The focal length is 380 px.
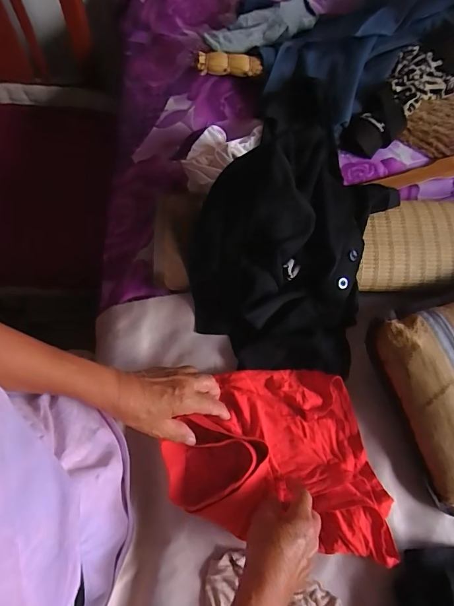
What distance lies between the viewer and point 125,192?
0.59m

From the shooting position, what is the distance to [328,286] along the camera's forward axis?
17.31 inches

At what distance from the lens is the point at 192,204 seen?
18.82 inches

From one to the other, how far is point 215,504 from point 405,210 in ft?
1.46

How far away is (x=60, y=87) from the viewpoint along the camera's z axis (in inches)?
31.19

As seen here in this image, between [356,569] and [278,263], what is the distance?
14.32 inches

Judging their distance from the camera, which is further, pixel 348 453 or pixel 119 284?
pixel 119 284

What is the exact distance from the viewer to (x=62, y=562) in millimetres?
247

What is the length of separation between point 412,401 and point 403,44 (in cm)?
59.0

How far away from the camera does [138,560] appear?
0.44m

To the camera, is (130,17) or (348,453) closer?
(348,453)

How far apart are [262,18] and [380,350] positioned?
57.1 centimetres

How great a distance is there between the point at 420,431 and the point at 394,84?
519 millimetres

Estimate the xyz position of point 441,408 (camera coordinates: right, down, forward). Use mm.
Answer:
(242, 119, 425)

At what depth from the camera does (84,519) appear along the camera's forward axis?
0.32m

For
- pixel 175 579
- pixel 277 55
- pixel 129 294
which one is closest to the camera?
pixel 175 579

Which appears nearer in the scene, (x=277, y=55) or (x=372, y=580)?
(x=372, y=580)

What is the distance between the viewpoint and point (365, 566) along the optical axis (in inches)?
16.98

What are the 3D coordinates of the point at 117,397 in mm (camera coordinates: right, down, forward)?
(-109, 94, 374)

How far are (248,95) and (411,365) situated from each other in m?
0.48

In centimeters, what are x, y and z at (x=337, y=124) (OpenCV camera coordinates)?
(16.9, -27.3, 57.6)

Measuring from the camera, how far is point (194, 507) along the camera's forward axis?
1.333ft

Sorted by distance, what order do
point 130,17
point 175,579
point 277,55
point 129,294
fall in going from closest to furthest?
point 175,579
point 129,294
point 277,55
point 130,17
